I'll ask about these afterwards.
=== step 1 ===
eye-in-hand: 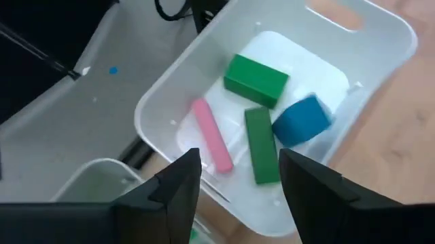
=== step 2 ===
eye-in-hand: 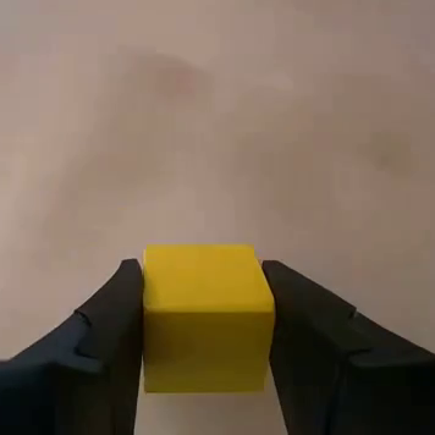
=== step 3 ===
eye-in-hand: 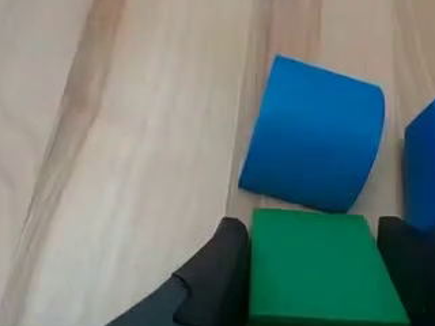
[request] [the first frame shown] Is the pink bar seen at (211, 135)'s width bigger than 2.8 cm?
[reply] no
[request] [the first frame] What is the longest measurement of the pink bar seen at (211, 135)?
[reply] Roughly 7.8 cm.
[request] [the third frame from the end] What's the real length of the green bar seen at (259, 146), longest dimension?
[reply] Roughly 7.3 cm at its longest.
